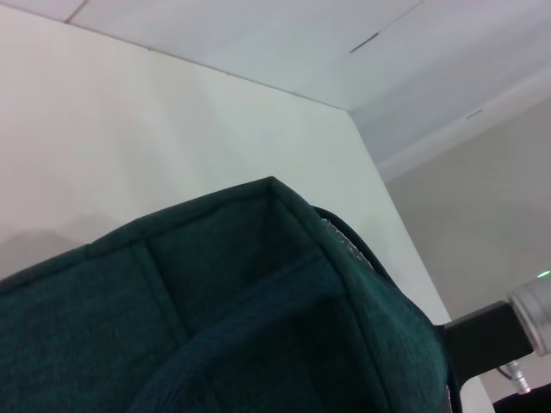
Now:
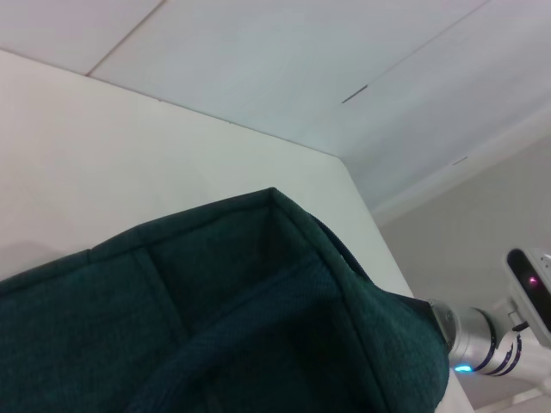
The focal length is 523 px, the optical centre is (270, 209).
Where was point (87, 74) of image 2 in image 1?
[66, 20]
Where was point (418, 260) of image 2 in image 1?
[425, 215]
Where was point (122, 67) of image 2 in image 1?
[105, 12]
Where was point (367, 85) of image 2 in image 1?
[376, 33]
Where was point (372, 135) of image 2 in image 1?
[381, 87]
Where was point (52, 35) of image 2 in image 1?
out of view
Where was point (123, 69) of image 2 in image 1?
[106, 14]
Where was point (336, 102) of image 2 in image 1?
[342, 52]
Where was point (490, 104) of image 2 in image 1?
[508, 55]
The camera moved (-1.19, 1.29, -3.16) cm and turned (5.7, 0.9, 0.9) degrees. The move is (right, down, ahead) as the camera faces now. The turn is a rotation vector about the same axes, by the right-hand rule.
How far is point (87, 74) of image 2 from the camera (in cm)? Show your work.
Same point in image 1: (66, 20)
Lens distortion: small
Corrected for the turn = (66, 20) rotated by (-5.7, -0.9, -0.9) degrees = (60, 79)
Disparity in x = 60 − 87 = -27 px
Pixels from centre = 60 − 270 = -210 px
Depth = (focal length × move right − pixels from centre × move ahead) ÷ disparity = (523 × (-1.19) − (-210) × (-3.16)) ÷ (-27) = (-622.37 − 663.6) ÷ (-27) = -1285.97 ÷ (-27) = 47.6 cm
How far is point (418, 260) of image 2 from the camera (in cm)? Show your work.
Same point in image 1: (425, 215)
Lens distortion: small
Corrected for the turn = (425, 215) rotated by (-5.7, -0.9, -0.9) degrees = (417, 265)
Disparity in y = 265 − 260 = 5 px, too small to triangulate
Depth ≈ 163.9 cm
